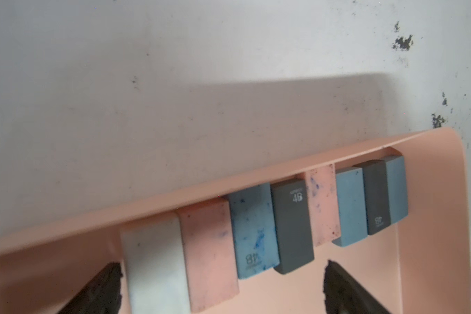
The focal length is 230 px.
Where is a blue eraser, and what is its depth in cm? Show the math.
Position in the image: (251, 207)
Endpoints: (248, 188), (259, 272)
Span in the image = sqrt((259 - 248)^2 + (272 - 188)^2) = 85 px
Real span: about 4.1 cm
Depth = focal length * real span / span in the image = 230 * 4.1 / 85 = 11.1 cm
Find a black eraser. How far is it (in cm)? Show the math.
Position in the image: (375, 182)
Endpoints: (369, 160), (382, 229)
Span in the image = sqrt((382 - 369)^2 + (229 - 160)^2) = 70 px
Real span: about 4.7 cm
Depth = focal length * real span / span in the image = 230 * 4.7 / 70 = 15.4 cm
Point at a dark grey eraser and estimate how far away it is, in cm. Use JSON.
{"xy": [290, 212], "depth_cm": 12.9}
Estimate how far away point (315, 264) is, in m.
0.151
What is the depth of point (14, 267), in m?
0.086
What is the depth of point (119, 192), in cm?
10.3
